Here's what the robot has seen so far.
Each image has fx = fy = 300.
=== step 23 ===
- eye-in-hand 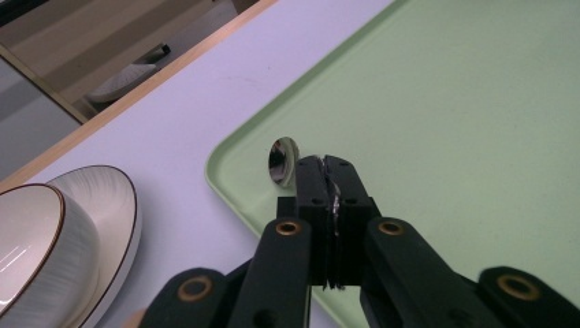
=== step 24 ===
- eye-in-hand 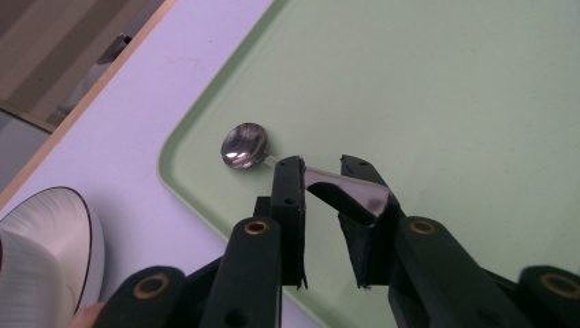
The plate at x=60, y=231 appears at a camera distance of 25.9 centimeters.
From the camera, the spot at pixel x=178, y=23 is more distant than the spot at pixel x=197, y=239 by 16.0 centimeters.
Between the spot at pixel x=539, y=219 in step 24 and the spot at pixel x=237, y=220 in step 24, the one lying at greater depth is the spot at pixel x=237, y=220 in step 24.
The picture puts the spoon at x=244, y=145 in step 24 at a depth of 20.2 centimeters.
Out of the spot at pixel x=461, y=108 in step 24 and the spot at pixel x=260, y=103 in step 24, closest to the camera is the spot at pixel x=461, y=108 in step 24.
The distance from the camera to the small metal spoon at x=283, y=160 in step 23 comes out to 21.1 centimeters.
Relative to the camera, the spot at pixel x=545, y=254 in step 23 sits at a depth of 14.9 centimeters.
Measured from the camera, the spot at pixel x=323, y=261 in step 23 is 8.3 centimeters away.
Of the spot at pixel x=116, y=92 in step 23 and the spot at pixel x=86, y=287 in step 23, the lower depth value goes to the spot at pixel x=86, y=287 in step 23.
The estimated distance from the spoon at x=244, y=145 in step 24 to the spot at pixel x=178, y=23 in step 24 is 24.9 centimeters.
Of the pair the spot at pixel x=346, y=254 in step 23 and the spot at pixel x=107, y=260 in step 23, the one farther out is the spot at pixel x=107, y=260 in step 23.
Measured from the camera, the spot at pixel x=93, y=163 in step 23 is 33.2 centimeters away.
